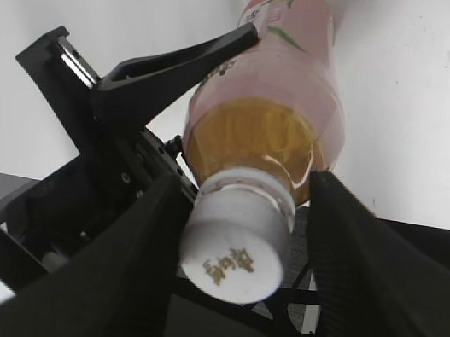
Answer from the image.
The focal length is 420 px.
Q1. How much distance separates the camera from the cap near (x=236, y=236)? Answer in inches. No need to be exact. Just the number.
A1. 4

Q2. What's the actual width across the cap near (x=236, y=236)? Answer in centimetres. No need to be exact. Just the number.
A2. 3

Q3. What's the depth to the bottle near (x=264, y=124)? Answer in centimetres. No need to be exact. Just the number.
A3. 15

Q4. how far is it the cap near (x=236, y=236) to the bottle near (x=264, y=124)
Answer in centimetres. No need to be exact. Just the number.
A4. 5

